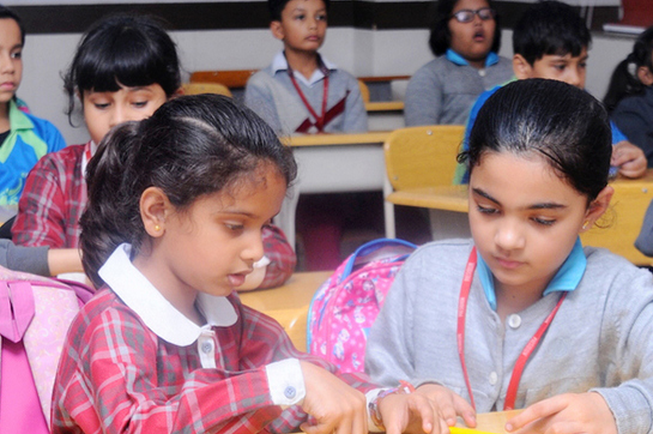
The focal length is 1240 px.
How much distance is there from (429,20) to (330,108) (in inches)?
84.5

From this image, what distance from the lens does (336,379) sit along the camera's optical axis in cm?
114

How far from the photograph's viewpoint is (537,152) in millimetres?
1453

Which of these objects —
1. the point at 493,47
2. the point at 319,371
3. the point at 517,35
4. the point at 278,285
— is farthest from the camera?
the point at 493,47

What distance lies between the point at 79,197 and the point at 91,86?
217 mm

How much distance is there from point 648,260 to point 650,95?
204cm

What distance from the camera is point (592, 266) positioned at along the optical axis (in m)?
1.52

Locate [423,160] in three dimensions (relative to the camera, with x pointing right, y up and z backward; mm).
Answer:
(308, 181, -3991)

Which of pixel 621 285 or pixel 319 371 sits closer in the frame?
pixel 319 371

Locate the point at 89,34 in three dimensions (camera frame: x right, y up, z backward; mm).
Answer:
(-471, 363, -2444)

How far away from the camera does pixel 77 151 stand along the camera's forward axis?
7.93ft

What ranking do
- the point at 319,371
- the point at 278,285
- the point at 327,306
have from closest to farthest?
the point at 319,371, the point at 327,306, the point at 278,285

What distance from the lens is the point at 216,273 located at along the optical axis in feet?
4.20

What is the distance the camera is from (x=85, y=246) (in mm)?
1467

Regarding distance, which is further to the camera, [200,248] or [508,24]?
[508,24]

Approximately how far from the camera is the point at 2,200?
3.37 meters

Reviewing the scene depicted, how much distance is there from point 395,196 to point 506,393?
2.03 m

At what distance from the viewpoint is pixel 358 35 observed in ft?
24.2

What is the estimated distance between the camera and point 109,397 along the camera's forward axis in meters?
1.14

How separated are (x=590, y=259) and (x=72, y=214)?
1175 mm

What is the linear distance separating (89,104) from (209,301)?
45.8 inches

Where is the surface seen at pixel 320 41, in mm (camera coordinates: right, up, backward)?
(-27, 745, -5294)

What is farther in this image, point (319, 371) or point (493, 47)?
point (493, 47)
